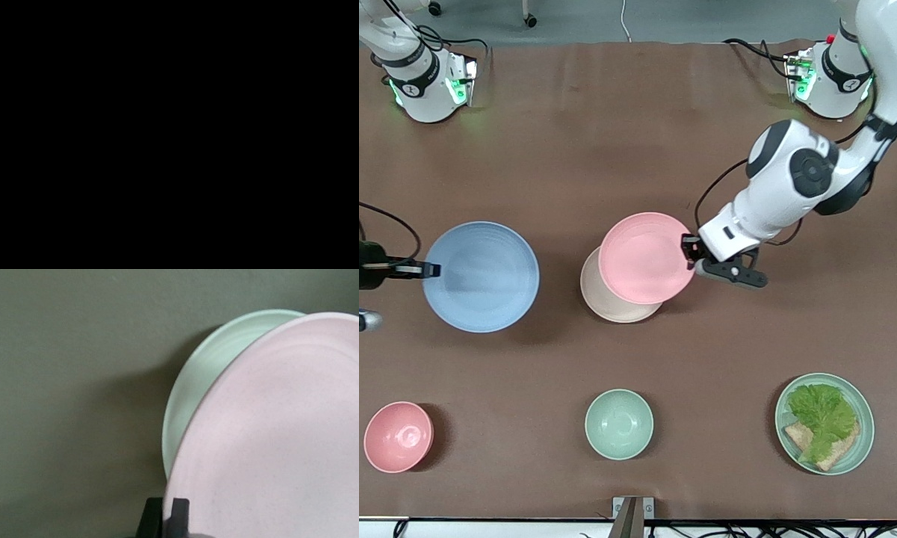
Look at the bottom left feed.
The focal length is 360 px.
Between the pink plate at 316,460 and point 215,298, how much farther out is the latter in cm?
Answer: 9.2 cm
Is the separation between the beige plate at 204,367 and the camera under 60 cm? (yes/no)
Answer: Yes
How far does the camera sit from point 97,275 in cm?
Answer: 25.1 cm
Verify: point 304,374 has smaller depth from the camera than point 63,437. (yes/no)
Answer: Yes
